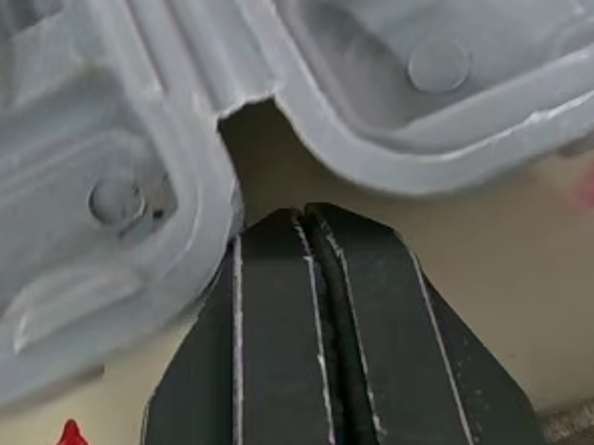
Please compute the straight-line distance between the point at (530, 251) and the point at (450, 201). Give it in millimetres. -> 12 mm
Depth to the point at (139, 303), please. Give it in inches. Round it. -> 3 in
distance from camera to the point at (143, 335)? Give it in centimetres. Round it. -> 8 cm
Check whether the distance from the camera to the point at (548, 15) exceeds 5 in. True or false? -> False
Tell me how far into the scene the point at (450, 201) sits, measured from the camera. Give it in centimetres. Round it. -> 10 cm
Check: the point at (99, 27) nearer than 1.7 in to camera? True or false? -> False
